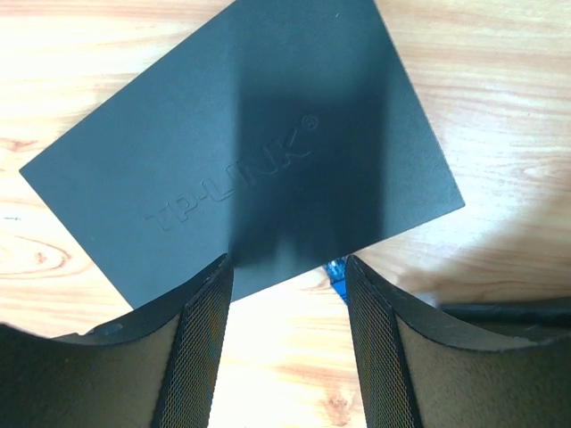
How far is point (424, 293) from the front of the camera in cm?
17.0

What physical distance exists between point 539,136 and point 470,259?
0.193ft

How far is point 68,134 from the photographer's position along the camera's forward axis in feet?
0.455

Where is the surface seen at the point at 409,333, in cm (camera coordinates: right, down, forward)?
(2.5, 2.4, 7.3)

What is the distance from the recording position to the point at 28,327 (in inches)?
9.10

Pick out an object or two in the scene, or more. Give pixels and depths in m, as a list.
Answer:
- switch [241,152]: 0.129 m

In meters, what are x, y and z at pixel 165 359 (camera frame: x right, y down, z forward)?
(-0.025, 0.028, 0.069)

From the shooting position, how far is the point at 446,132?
0.139 m

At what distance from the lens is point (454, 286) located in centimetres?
16.6

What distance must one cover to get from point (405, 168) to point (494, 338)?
0.225 feet

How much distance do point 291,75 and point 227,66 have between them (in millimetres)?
22

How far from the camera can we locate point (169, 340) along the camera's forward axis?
71mm

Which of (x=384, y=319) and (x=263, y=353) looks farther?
(x=263, y=353)

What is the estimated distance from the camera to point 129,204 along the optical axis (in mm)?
147

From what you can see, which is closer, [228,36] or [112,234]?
[228,36]

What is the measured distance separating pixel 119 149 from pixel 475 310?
17.2 cm

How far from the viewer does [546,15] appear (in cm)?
11.9

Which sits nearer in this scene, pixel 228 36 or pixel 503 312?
pixel 228 36
